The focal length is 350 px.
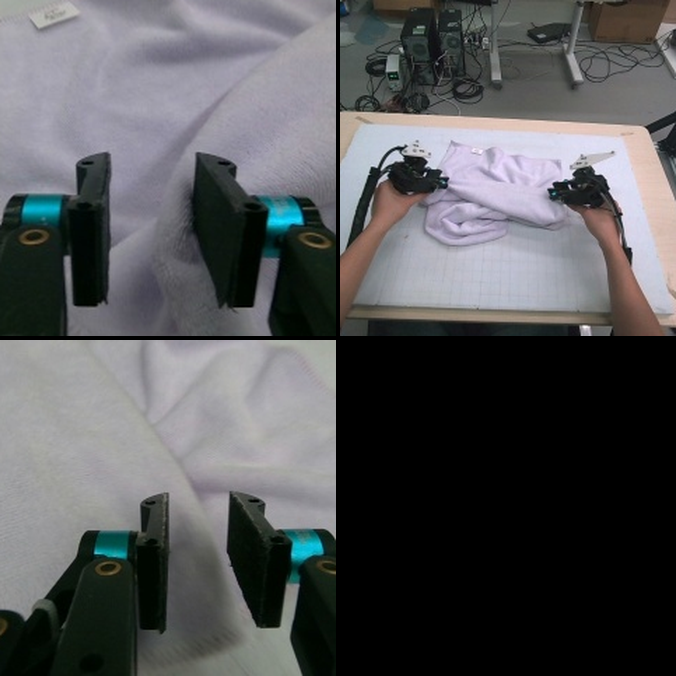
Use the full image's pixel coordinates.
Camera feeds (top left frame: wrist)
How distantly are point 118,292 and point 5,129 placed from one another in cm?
10.6

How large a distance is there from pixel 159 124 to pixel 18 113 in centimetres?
7.6

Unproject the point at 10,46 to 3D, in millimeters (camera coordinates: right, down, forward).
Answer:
(-97, -75, 199)

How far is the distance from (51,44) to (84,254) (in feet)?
0.553

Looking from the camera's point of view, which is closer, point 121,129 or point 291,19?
point 121,129

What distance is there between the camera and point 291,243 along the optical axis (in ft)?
0.243

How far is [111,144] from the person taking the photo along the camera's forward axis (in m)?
0.175

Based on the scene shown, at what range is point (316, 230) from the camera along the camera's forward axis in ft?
0.258

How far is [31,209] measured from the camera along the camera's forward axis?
7.9cm

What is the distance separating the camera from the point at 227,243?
83mm

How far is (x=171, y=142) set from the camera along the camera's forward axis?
0.598 feet

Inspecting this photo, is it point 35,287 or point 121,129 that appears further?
point 121,129

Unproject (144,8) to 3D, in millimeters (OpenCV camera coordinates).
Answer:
(-16, -109, 233)

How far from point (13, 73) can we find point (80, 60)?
1.57 inches

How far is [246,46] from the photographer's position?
0.745ft

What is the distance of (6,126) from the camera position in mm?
171
